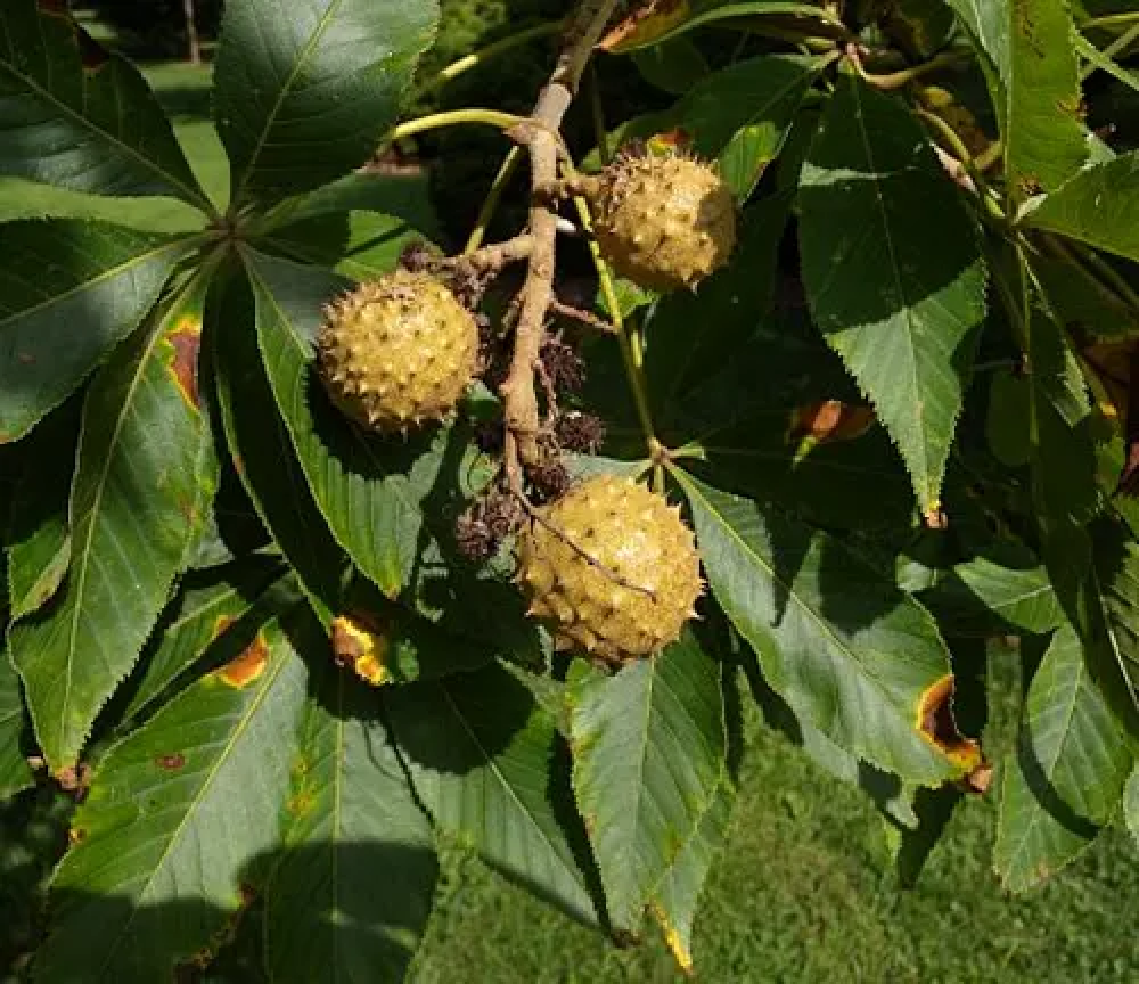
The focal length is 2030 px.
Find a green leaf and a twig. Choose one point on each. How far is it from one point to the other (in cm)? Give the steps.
Green leaf: pixel (124, 527), depth: about 47.1 cm
Twig: pixel (490, 256), depth: about 44.4 cm
Gap in the image plane: about 10.5 cm
Depth gap = 47.1 - 44.4 = 2.7 cm
Distance = sqrt(gap in the image plane^2 + depth gap^2) = sqrt(10.5^2 + 2.7^2) = 10.8 cm
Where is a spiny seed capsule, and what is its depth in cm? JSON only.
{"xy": [611, 570], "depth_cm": 41.8}
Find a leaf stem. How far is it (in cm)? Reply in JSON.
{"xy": [488, 53], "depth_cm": 54.2}
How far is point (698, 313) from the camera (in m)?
0.528
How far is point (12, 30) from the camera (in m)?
0.461
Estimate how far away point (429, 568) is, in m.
0.466
